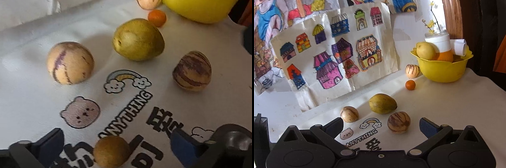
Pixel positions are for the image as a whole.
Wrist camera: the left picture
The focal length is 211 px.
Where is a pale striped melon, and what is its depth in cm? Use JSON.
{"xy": [70, 63], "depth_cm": 20.5}
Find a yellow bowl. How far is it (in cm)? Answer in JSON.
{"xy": [198, 3], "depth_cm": 36.1}
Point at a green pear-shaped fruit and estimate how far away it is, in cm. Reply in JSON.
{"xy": [138, 40], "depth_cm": 24.5}
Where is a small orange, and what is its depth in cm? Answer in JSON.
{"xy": [157, 17], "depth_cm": 35.7}
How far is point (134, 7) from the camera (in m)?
0.409
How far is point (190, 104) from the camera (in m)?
0.240
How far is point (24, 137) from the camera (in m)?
0.169
